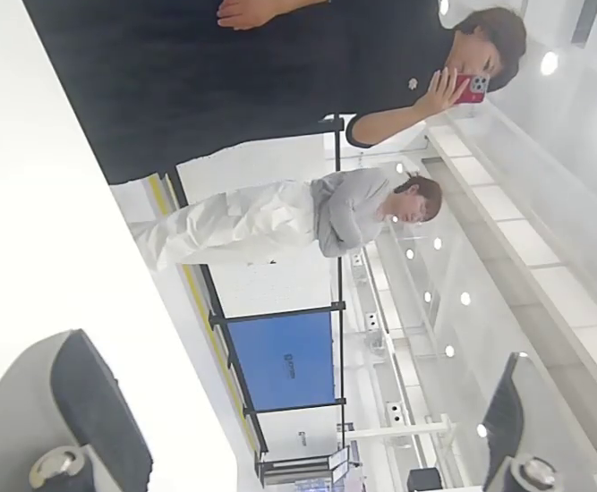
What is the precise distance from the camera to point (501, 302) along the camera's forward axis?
4.229m

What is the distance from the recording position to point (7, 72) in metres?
0.357

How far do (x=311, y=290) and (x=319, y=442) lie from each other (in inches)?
75.09

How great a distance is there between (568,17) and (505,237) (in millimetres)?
1681

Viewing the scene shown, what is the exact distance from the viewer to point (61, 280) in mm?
383

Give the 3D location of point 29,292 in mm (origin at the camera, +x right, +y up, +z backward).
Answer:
(-218, -37, -331)

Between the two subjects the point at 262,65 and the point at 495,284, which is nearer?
the point at 262,65

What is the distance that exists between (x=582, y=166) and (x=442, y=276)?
7.772ft

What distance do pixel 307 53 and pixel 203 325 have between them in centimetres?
235.4

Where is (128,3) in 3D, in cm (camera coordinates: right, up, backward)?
(-38.7, 54.5, -104.1)

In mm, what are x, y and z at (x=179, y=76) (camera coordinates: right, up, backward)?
(-282, 394, -1065)

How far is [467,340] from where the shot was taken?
15.803 ft

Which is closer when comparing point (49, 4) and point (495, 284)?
point (49, 4)

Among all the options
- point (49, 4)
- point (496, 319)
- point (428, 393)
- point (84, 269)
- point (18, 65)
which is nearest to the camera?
point (18, 65)

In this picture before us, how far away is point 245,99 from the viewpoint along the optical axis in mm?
1131

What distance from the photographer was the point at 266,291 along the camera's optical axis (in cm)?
276.1

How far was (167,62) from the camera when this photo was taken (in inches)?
41.38

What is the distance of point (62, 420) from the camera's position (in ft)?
0.256

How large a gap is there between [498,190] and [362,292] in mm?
2642

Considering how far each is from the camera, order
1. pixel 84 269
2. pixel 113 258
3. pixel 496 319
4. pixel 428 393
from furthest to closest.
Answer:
pixel 428 393 > pixel 496 319 > pixel 113 258 > pixel 84 269

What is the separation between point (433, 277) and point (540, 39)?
2902mm

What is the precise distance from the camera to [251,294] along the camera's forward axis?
277.6 centimetres
